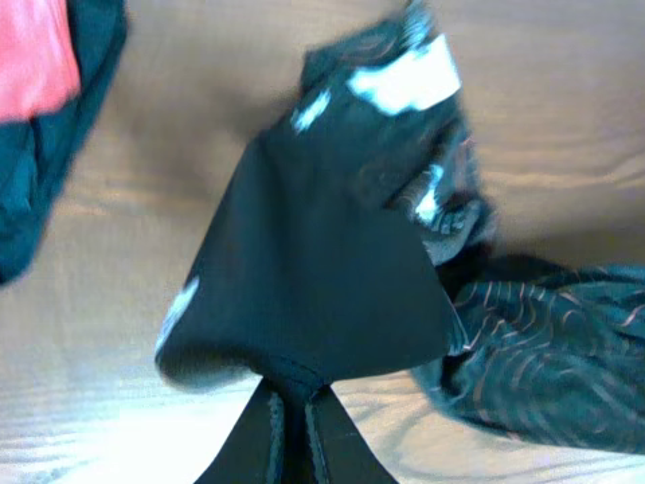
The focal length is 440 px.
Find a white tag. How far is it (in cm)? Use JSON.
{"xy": [409, 85], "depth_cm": 42.5}
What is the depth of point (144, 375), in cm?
33.5
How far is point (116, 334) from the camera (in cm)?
33.6
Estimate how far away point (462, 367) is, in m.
0.377
